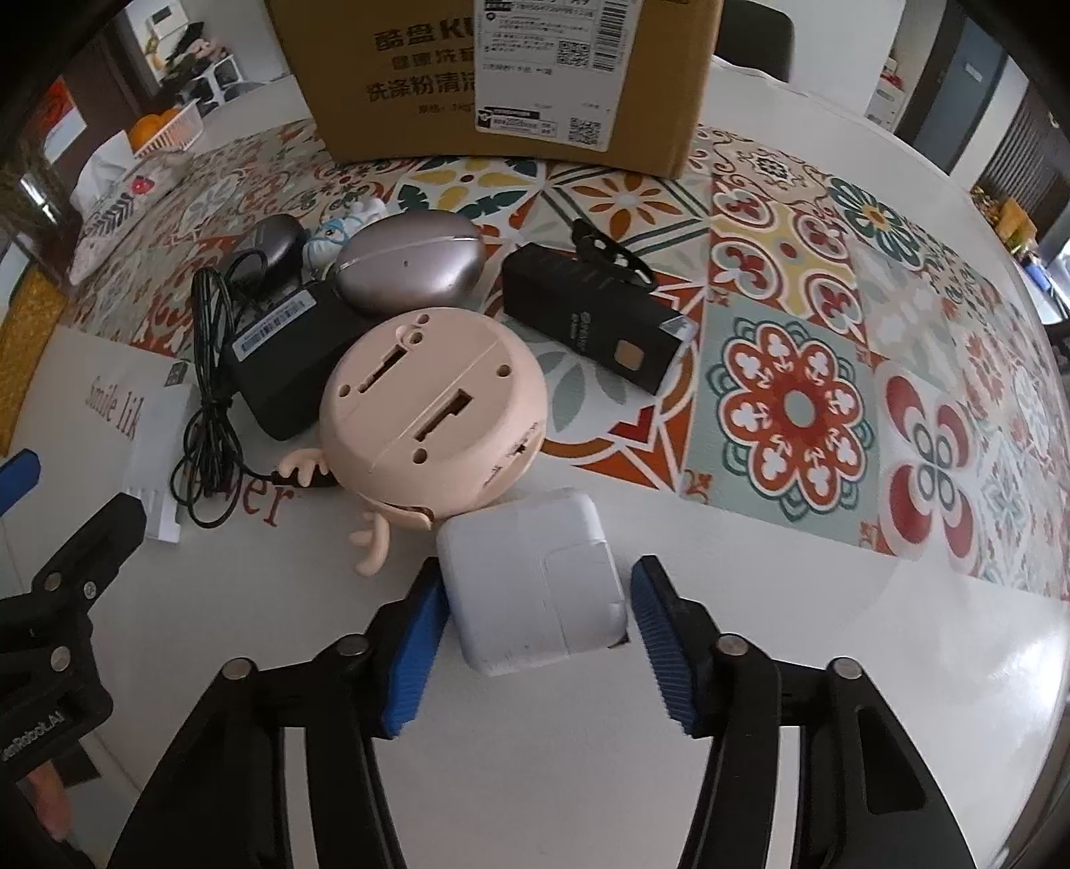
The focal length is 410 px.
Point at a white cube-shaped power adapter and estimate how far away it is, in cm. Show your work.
Position in the image: (533, 586)
Edges: (450, 604), (612, 559)
Span in the image = sqrt((612 - 450)^2 + (604 - 559)^2) = 168 px
Physical span ≈ 4.3 cm
Distance from the camera = focal length * physical span / span in the image = 410 * 4.3 / 168 = 10.5 cm
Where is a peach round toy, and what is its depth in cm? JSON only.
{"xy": [433, 408], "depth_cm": 11.0}
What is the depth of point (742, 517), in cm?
13.3
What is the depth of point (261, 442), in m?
0.148
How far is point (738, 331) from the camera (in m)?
0.157
